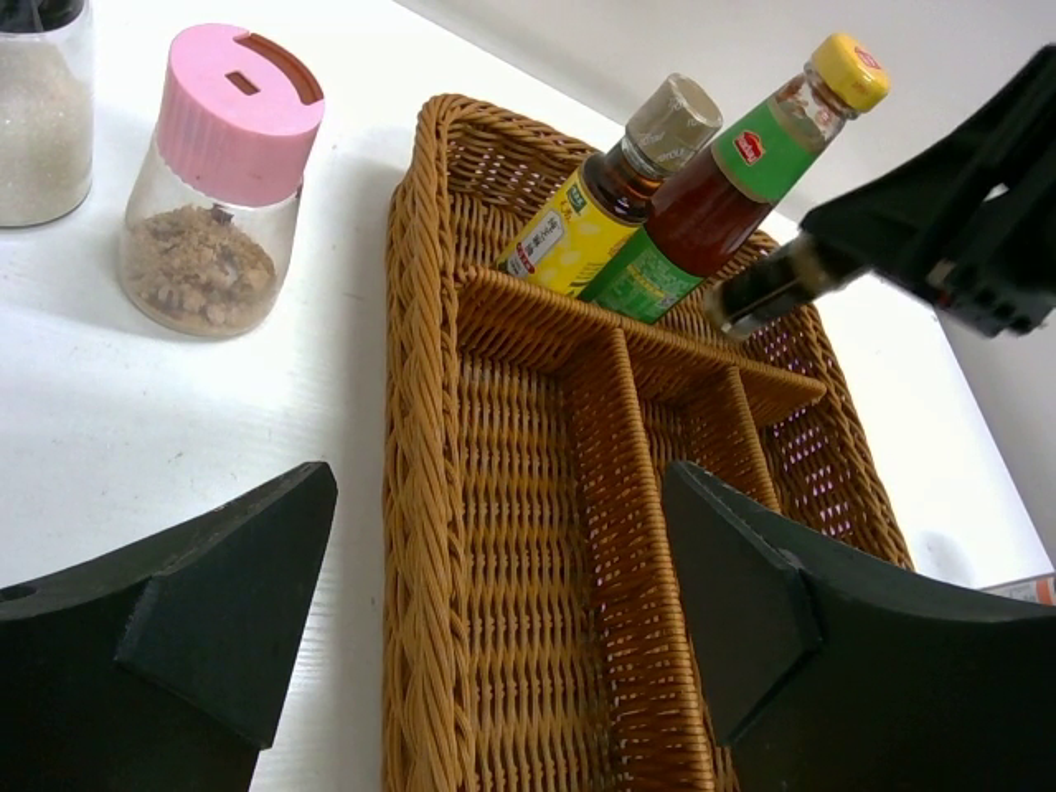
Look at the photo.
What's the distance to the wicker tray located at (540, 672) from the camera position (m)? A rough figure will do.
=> It's roughly 0.27 meters from the lens.
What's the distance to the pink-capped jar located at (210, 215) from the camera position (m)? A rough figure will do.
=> It's roughly 0.21 meters from the lens.
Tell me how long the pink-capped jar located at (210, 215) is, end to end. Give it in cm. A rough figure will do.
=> Roughly 11 centimeters.
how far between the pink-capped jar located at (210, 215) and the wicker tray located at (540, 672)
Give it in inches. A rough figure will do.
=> Close to 8 inches.
